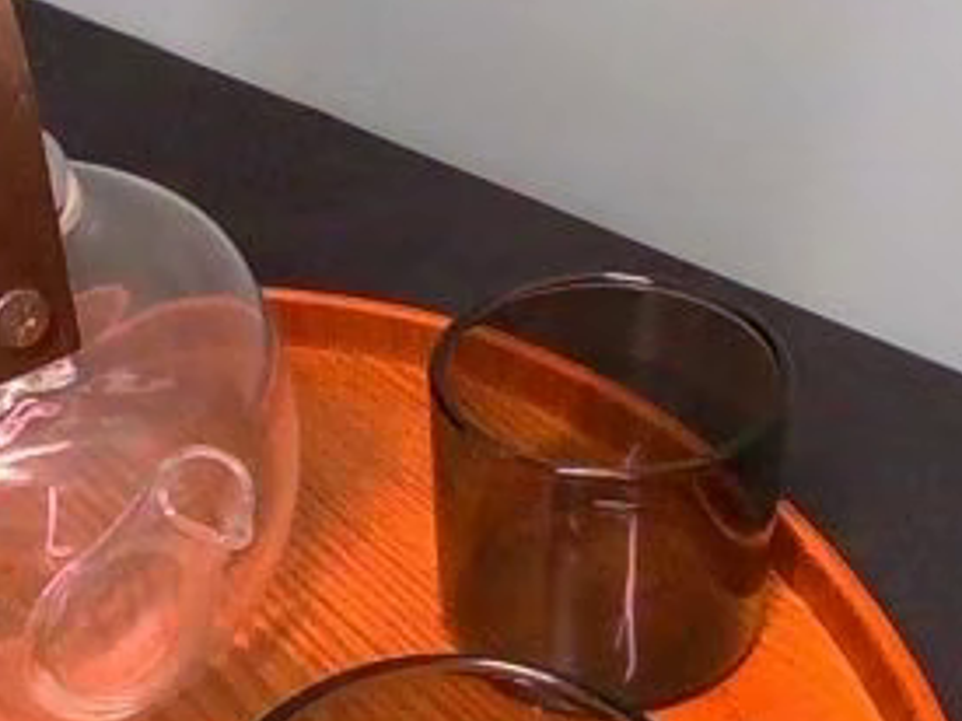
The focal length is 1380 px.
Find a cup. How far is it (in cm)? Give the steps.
Location: (606, 404)
Edge pixels: (439, 490), (781, 490)
Size in the image = 781 - 439 = 342 px
True size ≈ 6.3 cm
Depth = focal length · true size / size in the image = 1380 · 6.3 / 342 = 25.4 cm
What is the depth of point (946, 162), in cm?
35.7
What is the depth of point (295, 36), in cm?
54.1
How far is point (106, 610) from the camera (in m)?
0.23
